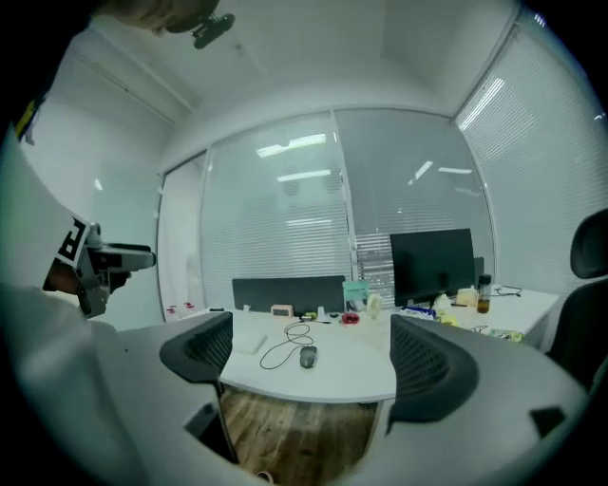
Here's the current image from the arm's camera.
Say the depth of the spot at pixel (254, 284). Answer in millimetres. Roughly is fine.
1012 mm
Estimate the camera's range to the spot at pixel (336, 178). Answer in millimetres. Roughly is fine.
1002 mm
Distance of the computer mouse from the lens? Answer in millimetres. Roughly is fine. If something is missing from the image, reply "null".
440 mm
